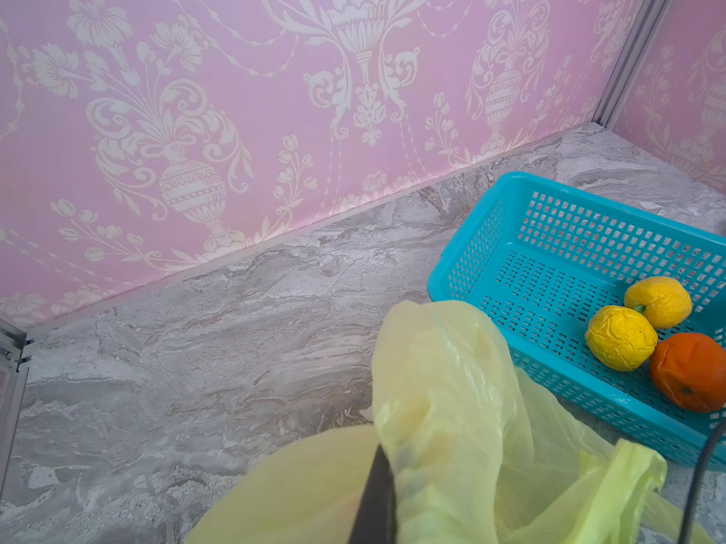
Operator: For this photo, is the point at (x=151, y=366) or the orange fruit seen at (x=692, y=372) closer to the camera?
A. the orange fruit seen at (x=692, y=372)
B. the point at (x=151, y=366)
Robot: A
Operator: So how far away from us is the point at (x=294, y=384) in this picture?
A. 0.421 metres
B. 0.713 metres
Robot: A
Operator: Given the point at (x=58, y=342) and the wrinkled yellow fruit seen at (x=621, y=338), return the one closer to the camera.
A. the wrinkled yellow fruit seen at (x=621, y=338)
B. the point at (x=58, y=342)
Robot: A
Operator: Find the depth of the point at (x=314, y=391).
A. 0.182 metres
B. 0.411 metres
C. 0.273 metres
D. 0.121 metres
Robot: B
